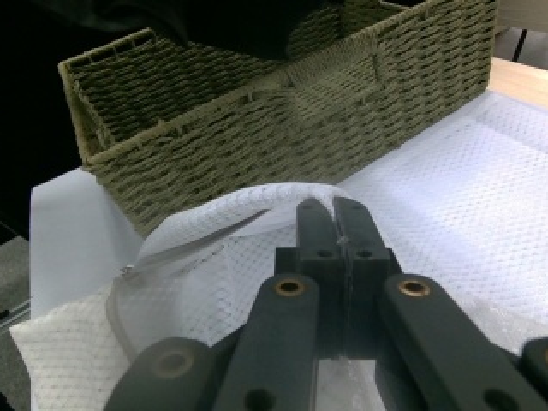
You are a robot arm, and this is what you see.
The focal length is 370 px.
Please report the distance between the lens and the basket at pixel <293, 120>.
294 mm
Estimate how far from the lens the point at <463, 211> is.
285 mm
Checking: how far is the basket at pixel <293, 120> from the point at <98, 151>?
149 mm
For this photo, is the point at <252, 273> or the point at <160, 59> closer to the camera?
the point at <252, 273>
